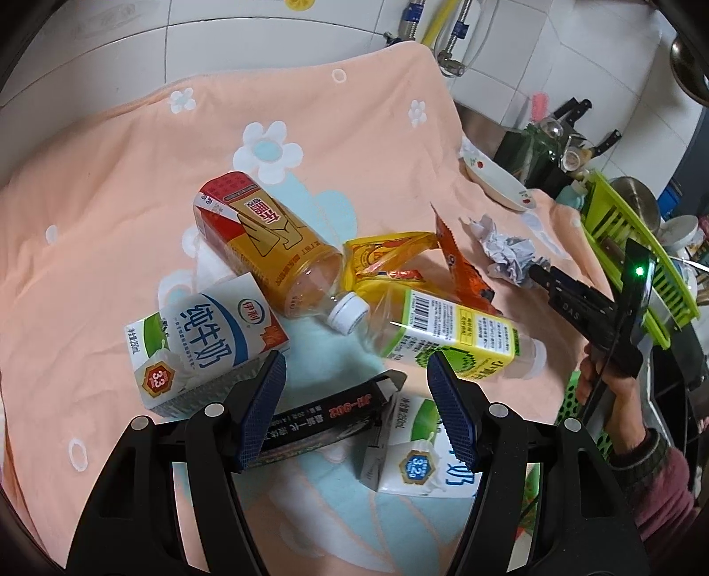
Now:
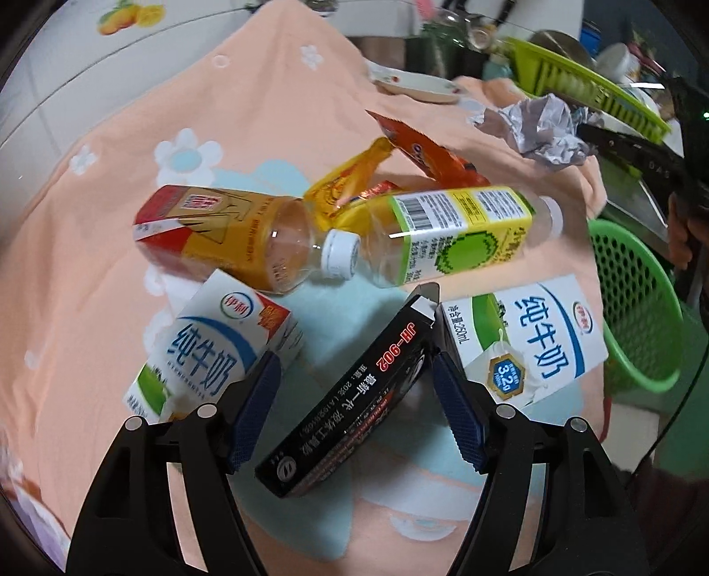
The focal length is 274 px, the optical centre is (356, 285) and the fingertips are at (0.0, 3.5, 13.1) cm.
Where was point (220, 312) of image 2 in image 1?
[236, 309]
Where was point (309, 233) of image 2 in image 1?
[333, 283]
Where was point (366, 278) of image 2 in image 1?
[359, 338]
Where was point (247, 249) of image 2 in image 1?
[280, 274]
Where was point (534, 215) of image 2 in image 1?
[517, 356]
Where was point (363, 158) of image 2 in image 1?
[409, 240]
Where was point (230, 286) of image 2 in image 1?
[253, 292]
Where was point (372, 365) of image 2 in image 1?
[325, 409]
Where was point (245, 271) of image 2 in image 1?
[270, 287]
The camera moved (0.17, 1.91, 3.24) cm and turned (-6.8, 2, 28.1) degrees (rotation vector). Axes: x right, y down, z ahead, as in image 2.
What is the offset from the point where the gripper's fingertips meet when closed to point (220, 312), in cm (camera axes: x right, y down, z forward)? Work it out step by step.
Same point in image 1: (236, 309)
Lens distortion: too large to triangulate
Depth: about 13.9 cm
Right of the camera: about -7.6 cm
Down from the camera: about 1.5 cm
From the fingertips = (right, down, depth) - fingertips = (-7.6, 1.5, 13.9) - (0.0, 3.5, 13.1) = (-7.6, -2.0, 0.8) cm
Would closing now pinch that exact spot? no
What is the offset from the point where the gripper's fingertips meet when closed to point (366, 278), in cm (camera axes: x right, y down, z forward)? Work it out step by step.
Same point in image 1: (359, 338)
Lens distortion: small
With the camera's turn undone = (359, 338) rotated by (6.8, -2, -28.1) degrees = (366, 301)
Parallax in y = 301 - 278 = 23 px
Pixels from centre = 301 - 285 = 16 px
Depth = (focal length * move down - pixels from centre * move ahead) / parallax = (274 * 1.91 - 16 * 3.24) / 23 = (523.34 - 51.84) / 23 = 471.5 / 23 = 20.5 cm
Right of the camera = (x - centre x) * depth / focal length = (366 - 356) * 20.5 / 274 = 0.7 cm
Down from the camera = (y - centre y) * depth / focal length = (278 - 285) * 20.5 / 274 = -0.5 cm
From the fingertips = (right, down, depth) - fingertips = (0.7, -0.5, 20.5) - (0.0, 3.5, 13.1) = (0.7, -4.0, 7.4) cm
Would closing now pinch that exact spot? no
